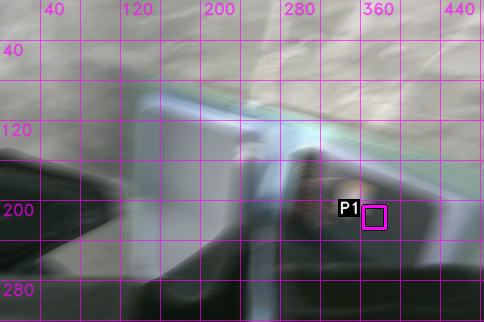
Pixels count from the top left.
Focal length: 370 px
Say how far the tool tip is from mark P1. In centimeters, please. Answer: 4.2
